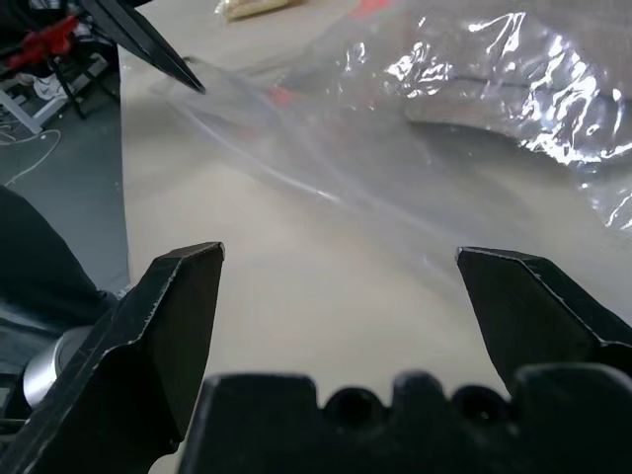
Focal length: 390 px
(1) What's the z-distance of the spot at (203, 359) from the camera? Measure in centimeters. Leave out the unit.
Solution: 8.0
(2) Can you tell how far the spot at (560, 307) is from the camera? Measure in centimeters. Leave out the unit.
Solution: 6.5
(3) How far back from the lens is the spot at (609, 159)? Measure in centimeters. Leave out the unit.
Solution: 18.7
